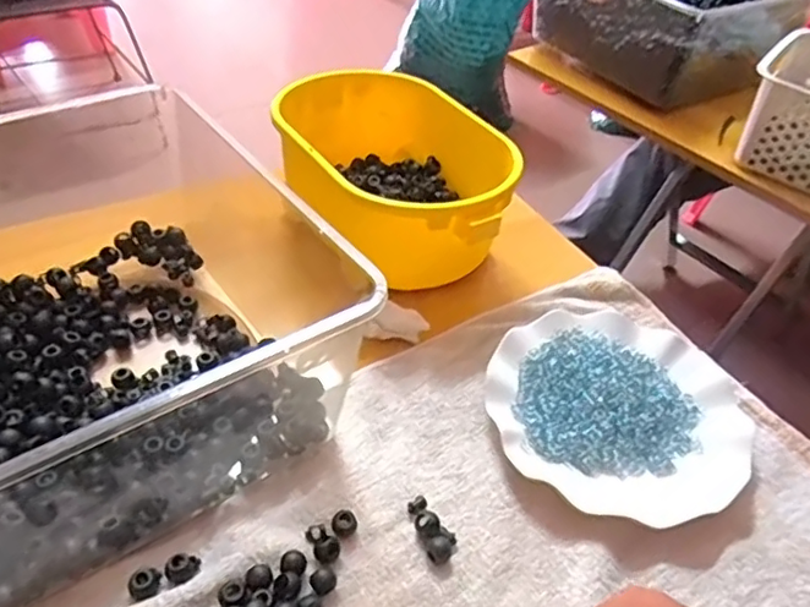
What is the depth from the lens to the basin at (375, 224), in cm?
62.2
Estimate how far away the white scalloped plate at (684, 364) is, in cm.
49.9
